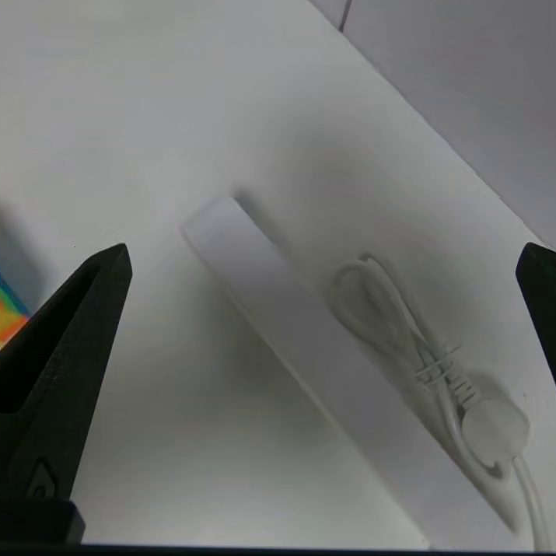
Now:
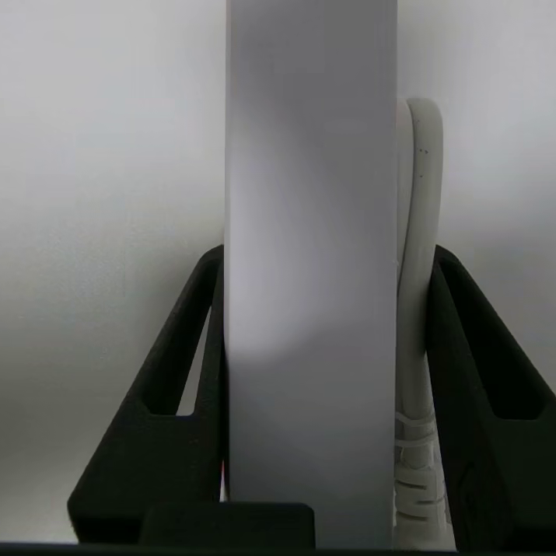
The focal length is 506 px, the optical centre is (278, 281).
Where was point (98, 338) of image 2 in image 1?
[232, 374]
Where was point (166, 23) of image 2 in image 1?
[245, 209]
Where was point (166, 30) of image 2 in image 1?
[245, 212]
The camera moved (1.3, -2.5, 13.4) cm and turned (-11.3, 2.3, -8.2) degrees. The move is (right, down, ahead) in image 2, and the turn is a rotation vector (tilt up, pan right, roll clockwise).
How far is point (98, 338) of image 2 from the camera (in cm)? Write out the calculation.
Same point in image 1: (232, 374)
Lens distortion: small
With the camera's turn undone = (232, 374) rotated by (11.3, -2.3, 8.2) degrees = (207, 265)
Parallax in x = 207 - 98 = 109 px
Pixels from centre = 207 - 278 = -71 px
Depth = (focal length × move right - pixels from centre × move ahead) / parallax = (506 × 1.3 - (-71) × 13.4) / 109 = (657.8 - (-951.4)) / 109 = 1609.2 / 109 = 14.8 cm
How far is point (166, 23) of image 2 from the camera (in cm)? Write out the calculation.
Same point in image 1: (245, 209)
Lens distortion: small
With the camera's turn undone = (245, 209) rotated by (11.3, -2.3, 8.2) degrees = (241, 97)
Parallax in x = 241 - 166 = 75 px
Pixels from centre = 241 - 278 = -37 px
Depth = (focal length × move right - pixels from centre × move ahead) / parallax = (506 × 1.3 - (-37) × 13.4) / 75 = (657.8 - (-495.8)) / 75 = 1153.6 / 75 = 15.4 cm
